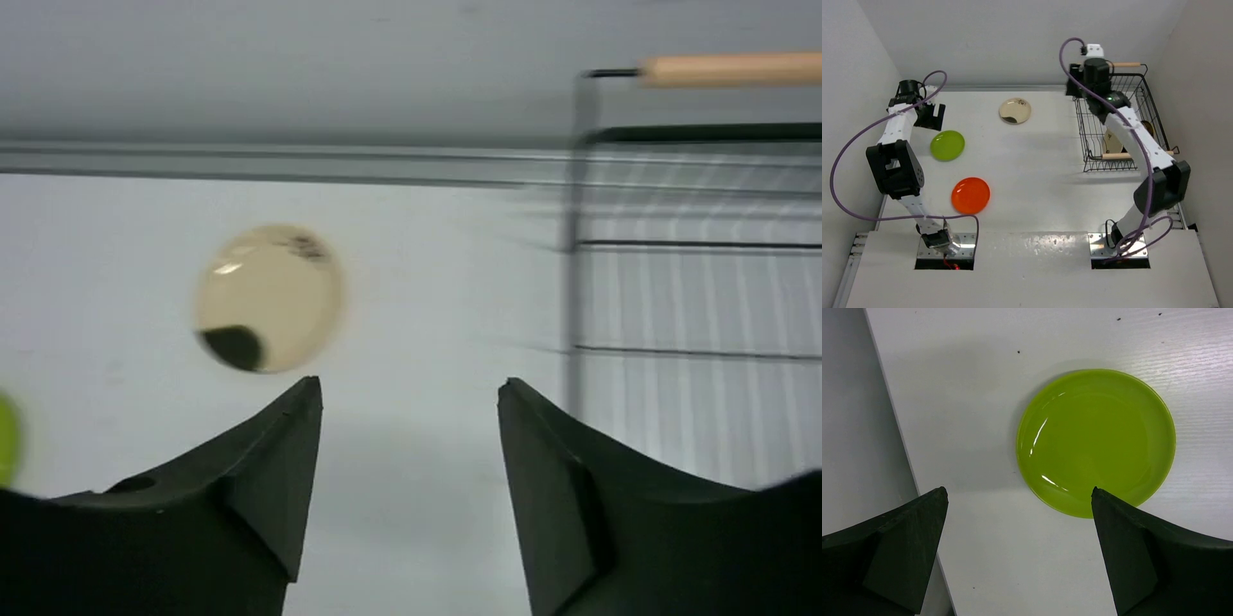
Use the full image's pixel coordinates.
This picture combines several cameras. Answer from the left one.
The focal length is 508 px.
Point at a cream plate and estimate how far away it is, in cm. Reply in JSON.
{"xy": [267, 298], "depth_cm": 49.1}
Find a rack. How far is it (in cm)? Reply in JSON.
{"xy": [574, 231], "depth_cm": 48.0}
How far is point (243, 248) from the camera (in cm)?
50.9
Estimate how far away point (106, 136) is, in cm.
59.8
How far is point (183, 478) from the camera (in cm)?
7.7
